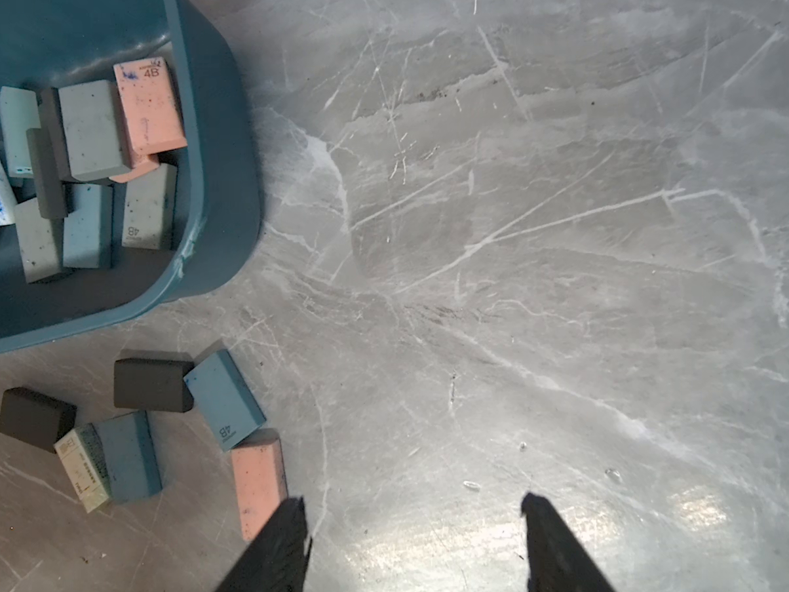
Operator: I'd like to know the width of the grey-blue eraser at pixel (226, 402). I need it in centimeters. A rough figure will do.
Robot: Around 3cm.
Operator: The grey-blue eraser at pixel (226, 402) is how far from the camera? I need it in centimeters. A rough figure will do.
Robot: Around 23cm.
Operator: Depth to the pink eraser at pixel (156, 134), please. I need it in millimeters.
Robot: Around 225mm.
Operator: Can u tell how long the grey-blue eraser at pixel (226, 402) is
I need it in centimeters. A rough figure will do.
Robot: Around 4cm.
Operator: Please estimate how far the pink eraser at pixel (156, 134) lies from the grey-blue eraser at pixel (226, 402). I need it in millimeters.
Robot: Around 133mm.
